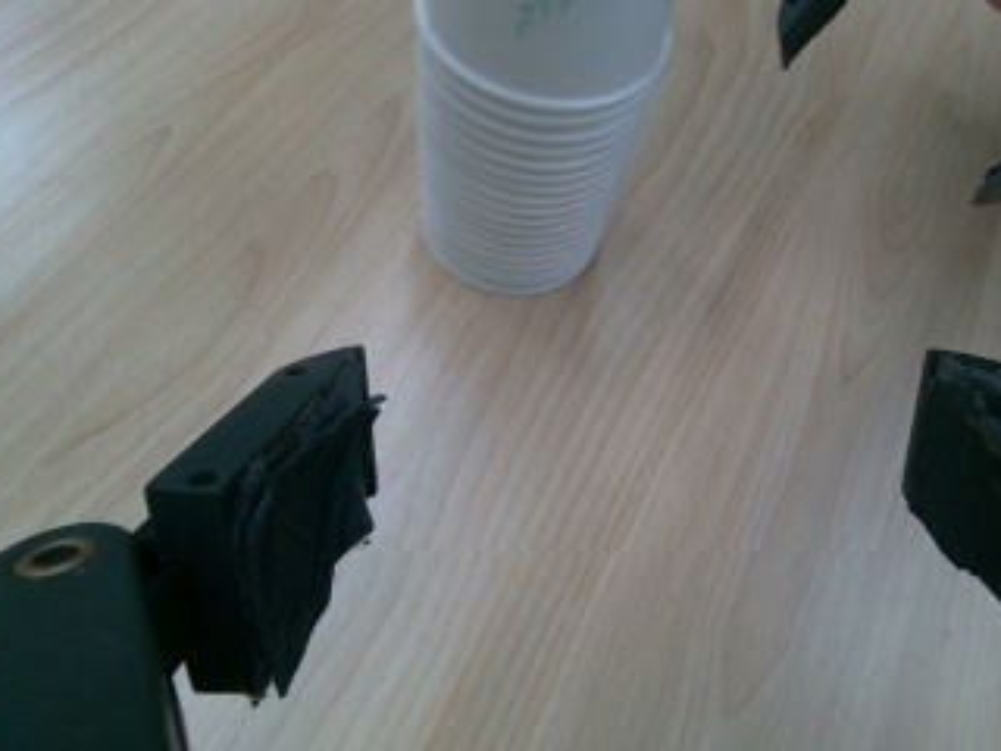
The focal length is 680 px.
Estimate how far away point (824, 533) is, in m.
0.243
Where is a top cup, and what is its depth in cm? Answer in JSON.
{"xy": [514, 39], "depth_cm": 16.4}
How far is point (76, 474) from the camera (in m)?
0.208
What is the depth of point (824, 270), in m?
0.295
